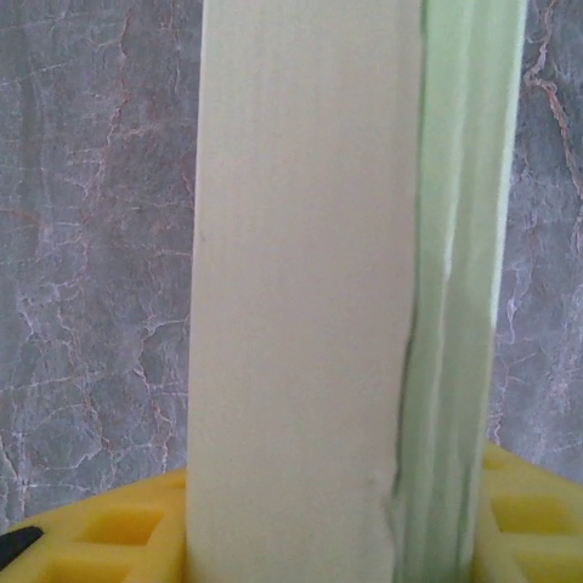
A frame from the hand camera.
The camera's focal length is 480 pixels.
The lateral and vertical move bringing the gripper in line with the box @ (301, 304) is 3 millimeters to the left and 44 millimeters up.
